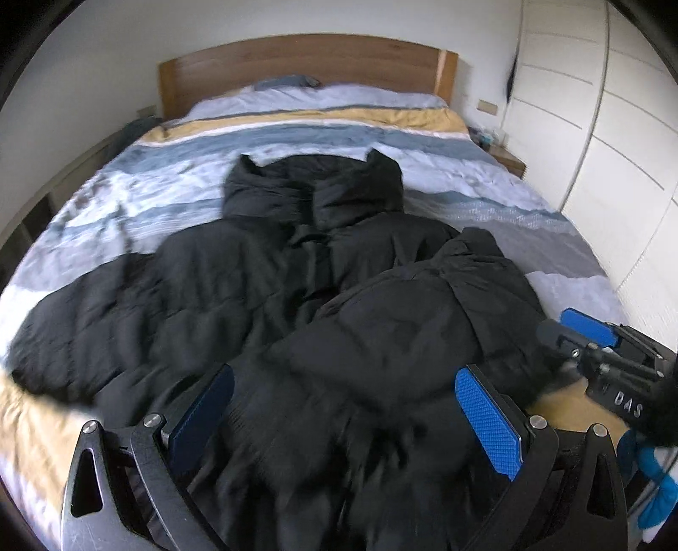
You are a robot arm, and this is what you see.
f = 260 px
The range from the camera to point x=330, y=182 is 0.38 m.
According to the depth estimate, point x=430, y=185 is 0.56 m from the camera.
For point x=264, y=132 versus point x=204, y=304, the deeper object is point x=264, y=132.
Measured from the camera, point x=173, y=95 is 1.04 m away.
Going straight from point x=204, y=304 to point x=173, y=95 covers 1.75 m.
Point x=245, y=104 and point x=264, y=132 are 0.43 m apart.
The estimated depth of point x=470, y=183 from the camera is 0.61 m.
